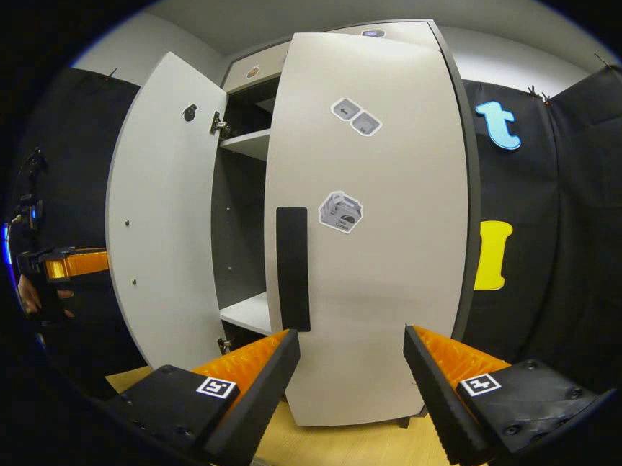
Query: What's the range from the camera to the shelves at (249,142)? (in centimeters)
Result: That's 47.0 cm.
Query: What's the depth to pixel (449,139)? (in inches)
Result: Estimated at 9.1 in.
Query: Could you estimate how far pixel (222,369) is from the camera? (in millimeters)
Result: Roughly 92 mm from the viewpoint.
